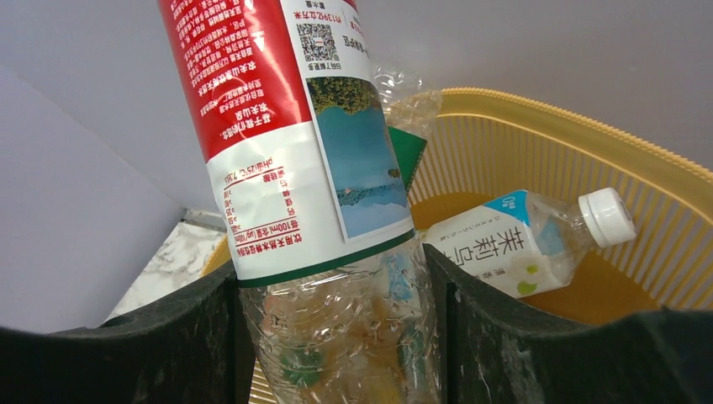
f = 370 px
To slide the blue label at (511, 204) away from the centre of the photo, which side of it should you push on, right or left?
Left
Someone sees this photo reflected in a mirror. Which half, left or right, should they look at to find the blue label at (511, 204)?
Left
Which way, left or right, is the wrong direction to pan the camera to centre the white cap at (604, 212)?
Left
